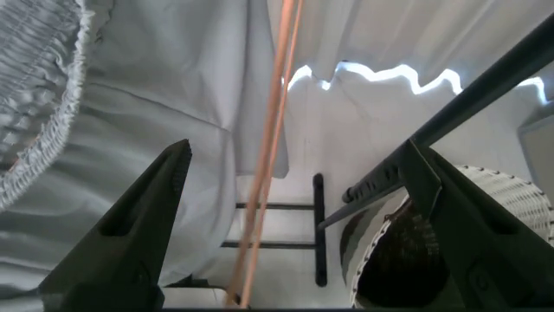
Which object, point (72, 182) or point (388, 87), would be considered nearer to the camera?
point (72, 182)

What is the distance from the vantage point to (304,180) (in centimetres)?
110.6

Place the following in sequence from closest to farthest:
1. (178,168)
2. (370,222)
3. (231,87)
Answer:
(178,168) → (231,87) → (370,222)

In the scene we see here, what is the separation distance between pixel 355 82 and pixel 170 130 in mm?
1081

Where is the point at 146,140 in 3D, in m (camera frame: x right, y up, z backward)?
(-0.132, 0.014, -0.288)

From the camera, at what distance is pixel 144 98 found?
0.259m

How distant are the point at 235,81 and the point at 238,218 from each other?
797mm

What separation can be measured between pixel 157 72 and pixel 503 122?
145.9 centimetres

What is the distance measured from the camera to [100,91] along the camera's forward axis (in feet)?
0.701

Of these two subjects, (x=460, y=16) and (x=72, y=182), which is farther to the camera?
(x=460, y=16)

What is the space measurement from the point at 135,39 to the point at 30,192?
14.5 cm

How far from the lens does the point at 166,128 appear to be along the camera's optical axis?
0.305m

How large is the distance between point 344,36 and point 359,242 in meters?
0.723

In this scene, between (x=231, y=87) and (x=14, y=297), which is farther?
(x=231, y=87)

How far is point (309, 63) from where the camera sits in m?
1.231

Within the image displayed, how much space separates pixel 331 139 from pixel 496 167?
0.692 metres

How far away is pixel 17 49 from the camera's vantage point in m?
0.170

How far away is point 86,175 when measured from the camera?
253 mm

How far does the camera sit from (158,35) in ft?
0.755

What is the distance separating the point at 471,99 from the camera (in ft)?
0.726

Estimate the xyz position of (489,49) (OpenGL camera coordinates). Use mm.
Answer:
(823, 400, -1055)

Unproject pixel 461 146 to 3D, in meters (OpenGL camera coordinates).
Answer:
(0.792, 0.036, -1.170)

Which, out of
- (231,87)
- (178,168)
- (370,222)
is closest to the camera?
(178,168)
